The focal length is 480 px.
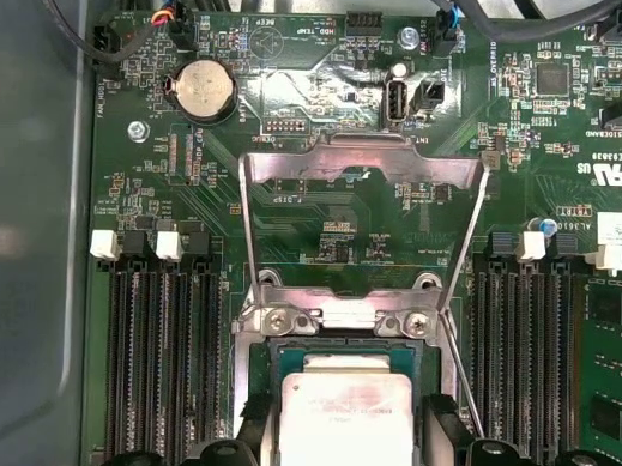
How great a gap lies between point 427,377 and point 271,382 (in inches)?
2.09

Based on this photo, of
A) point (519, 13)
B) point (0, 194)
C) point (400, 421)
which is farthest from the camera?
point (519, 13)

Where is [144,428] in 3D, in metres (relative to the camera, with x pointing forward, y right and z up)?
(0.162, -0.056, -0.066)

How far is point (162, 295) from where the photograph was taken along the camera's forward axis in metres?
0.16

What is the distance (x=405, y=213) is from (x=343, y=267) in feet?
0.09

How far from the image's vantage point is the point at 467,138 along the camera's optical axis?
0.17 m

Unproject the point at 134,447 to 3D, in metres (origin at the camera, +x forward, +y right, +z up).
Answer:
(0.162, -0.060, -0.073)

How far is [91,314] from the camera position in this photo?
0.536 feet

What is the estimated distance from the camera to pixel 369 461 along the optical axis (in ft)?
0.50

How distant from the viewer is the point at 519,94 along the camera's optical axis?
0.17 m

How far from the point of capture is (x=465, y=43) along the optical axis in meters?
0.17

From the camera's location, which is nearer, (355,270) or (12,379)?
(12,379)

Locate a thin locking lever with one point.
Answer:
[462, 250]

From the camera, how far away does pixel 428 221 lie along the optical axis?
0.17 m

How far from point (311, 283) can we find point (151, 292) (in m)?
0.05

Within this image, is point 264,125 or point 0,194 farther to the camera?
point 264,125

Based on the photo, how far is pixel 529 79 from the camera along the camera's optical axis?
16.7cm

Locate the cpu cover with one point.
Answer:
[361,164]

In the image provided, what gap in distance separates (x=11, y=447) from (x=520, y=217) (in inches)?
6.77
